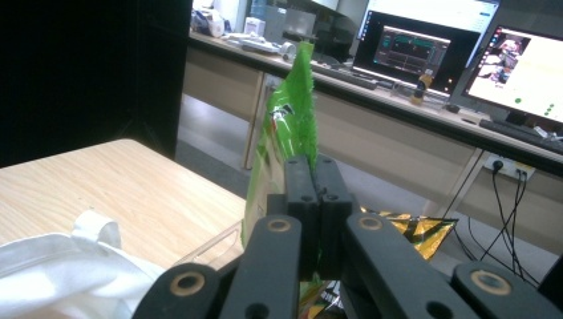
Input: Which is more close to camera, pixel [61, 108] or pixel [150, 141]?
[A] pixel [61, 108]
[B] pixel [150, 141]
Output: A
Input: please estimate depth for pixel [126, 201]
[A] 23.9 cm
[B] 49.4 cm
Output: B
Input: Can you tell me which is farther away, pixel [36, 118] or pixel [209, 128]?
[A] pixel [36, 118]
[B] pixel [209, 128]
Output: B
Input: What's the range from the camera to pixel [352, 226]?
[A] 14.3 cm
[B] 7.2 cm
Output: B
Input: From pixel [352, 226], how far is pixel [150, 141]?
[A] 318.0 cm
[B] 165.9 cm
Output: B
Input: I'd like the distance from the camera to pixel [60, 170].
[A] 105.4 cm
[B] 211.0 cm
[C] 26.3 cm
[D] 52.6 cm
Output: D
